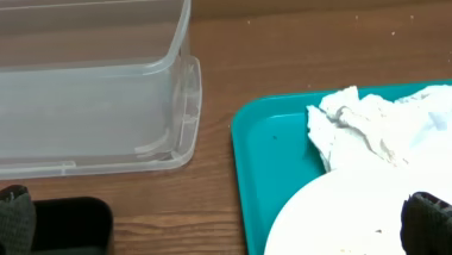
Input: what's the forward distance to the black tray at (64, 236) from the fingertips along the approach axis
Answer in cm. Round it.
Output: approx. 12 cm
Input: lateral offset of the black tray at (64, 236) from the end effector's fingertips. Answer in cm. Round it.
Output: 11 cm to the left
